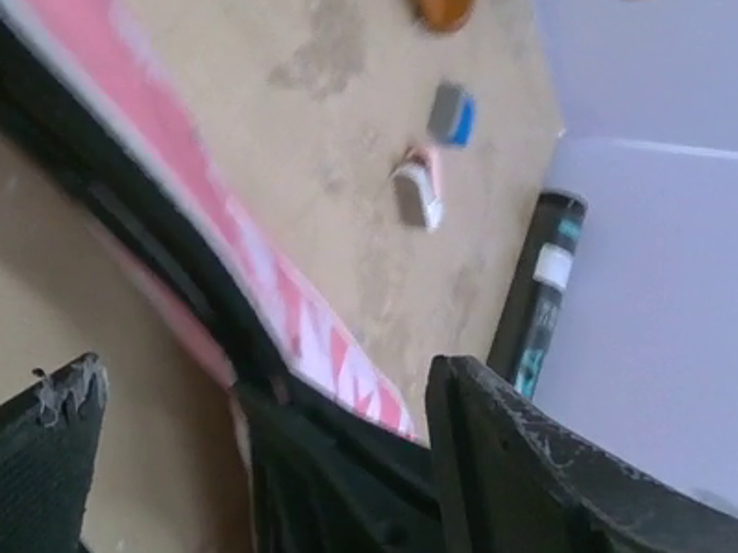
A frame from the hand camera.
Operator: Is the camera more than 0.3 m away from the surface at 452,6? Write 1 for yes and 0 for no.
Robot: 1
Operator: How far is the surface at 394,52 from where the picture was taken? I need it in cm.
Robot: About 58.1 cm
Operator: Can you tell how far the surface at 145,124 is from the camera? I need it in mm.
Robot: About 225 mm
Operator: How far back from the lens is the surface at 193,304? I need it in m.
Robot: About 0.254 m
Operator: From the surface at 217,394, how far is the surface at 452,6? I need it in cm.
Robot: About 33.3 cm
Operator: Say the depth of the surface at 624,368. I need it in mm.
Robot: About 942 mm
